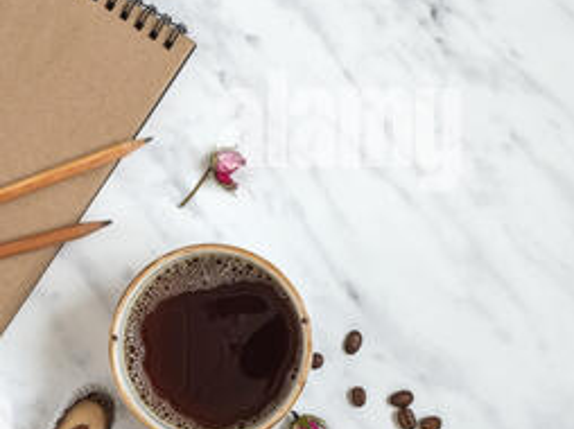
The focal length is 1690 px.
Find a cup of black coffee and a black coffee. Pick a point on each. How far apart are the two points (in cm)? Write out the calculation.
Cup of black coffee: pixel (209, 353), depth ≈ 70.7 cm
Black coffee: pixel (222, 353), depth ≈ 70.8 cm
Difference in the image plane ≈ 0.6 cm
Depth difference = 70.8 - 70.7 = 0.1 cm
Straight-line distance = √(difference in the image plane² + depth difference²) = √(0.6² + 0.1²) = 0.6 cm
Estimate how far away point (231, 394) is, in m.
0.706
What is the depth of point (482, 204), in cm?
74.8
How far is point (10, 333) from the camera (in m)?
0.724
